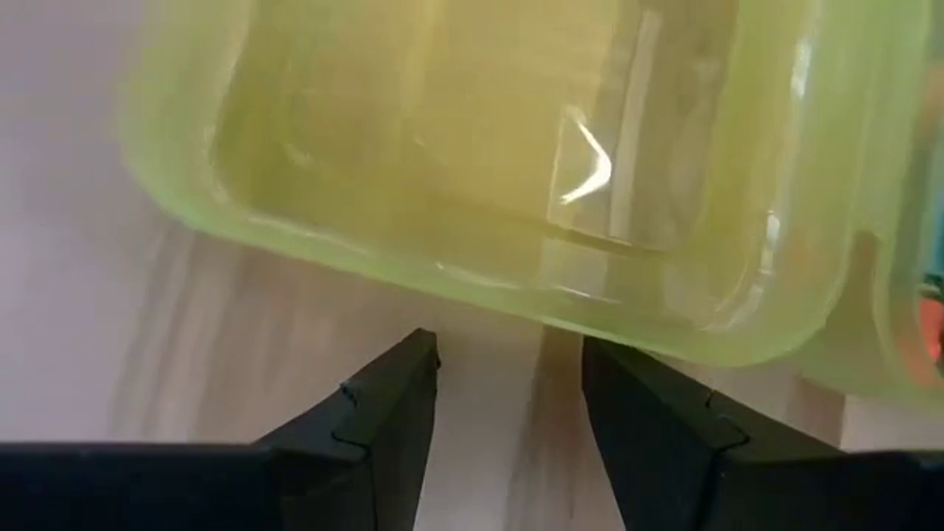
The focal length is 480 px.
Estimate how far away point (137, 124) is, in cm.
10.1
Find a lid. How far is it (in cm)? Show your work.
Pixel: (571, 162)
Opposite edges: (142, 182), (857, 182)
Apparent size = 857 - 142 = 715 px
Real size ~ 16.7 cm
Distance from the camera = focal length * real size / apparent size = 480 * 16.7 / 715 = 11.2 cm
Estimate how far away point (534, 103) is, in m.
0.117
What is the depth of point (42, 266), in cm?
9.6
